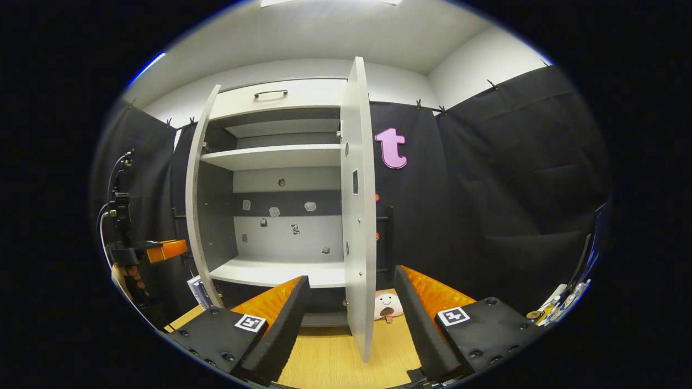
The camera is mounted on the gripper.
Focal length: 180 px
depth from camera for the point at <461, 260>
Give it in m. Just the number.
0.55

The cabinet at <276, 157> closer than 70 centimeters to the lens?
Yes.

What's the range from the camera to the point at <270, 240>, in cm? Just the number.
46

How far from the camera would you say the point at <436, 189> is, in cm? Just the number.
61

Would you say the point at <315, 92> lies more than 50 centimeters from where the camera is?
No.

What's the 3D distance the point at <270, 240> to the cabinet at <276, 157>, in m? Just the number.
0.28

